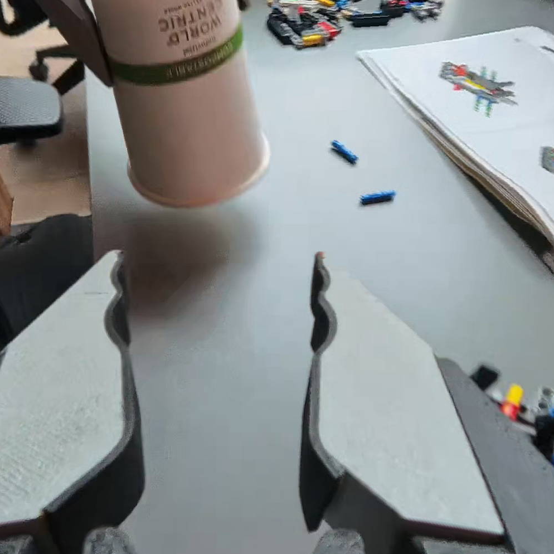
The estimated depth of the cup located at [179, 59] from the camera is 20.1 centimetres.
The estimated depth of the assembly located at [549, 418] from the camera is 20.8 centimetres.
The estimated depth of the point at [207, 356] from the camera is 23.7 centimetres.
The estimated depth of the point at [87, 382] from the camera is 8.0 centimetres.
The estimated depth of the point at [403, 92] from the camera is 40.4 centimetres.
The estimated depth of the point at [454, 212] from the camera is 32.6 centimetres.
